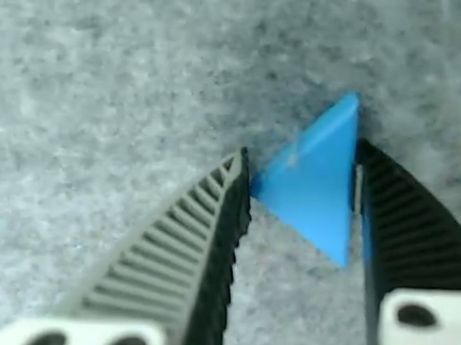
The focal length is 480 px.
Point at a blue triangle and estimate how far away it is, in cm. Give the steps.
Location: (304, 185)
Endpoints: (257, 173), (353, 180)
Apparent span = √((353 - 257)² + (180 - 173)²) = 96 px
Real span ≈ 2.4 cm
Distance = focal length × real span / apparent span = 480 × 2.4 / 96 = 12.0 cm
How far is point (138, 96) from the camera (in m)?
0.11
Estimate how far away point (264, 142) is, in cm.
11.8
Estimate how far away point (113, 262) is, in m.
0.09
